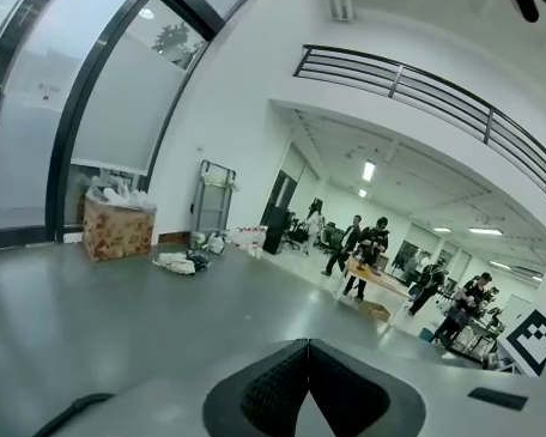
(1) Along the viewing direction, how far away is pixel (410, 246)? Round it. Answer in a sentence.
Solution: The z-distance from the camera to pixel (410, 246) is 4.5 meters.
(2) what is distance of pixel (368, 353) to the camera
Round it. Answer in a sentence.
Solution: Looking through the camera, pixel (368, 353) is about 1.1 meters away.
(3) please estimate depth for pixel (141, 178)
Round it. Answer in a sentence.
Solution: Pixel (141, 178) lies at roughly 1.9 meters from the camera.
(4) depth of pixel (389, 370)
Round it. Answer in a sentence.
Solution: Pixel (389, 370) sits 0.9 meters from the camera.
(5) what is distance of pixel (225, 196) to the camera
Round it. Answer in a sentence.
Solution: Measured from the camera, pixel (225, 196) is 2.6 meters away.
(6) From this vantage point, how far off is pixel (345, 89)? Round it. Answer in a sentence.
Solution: Pixel (345, 89) has a depth from the camera of 2.1 meters.
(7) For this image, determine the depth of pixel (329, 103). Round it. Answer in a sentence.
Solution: Pixel (329, 103) has a depth from the camera of 2.2 meters.
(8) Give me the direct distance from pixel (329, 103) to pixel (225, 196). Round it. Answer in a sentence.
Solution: The real-world distance between pixel (329, 103) and pixel (225, 196) is approximately 1.9 meters.
